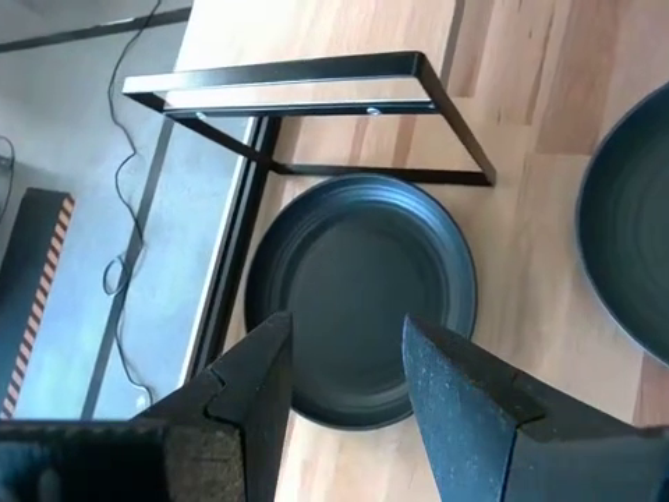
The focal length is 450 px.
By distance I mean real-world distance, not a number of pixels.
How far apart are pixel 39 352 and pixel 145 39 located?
1.555m

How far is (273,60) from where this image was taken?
0.269 meters

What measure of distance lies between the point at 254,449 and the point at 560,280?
0.294m

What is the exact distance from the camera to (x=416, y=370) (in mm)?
95

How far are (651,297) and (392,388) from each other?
173 mm

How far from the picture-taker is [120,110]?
209.6cm

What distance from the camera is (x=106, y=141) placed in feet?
6.891

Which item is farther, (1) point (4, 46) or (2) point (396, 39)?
(1) point (4, 46)

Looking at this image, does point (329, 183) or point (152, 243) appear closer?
point (329, 183)

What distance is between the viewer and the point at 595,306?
0.295m

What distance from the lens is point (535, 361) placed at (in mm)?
304

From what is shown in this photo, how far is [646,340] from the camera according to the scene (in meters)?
0.257

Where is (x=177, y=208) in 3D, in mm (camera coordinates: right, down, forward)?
(-622, -168, 1762)

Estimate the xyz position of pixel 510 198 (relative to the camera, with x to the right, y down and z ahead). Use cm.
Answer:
(12.8, -3.8, 33.4)

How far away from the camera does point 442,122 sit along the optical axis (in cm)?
37.3

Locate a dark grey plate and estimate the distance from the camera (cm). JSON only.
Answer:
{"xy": [361, 296], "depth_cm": 36.8}

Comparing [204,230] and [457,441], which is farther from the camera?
[204,230]

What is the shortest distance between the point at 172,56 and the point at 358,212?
1.969 metres
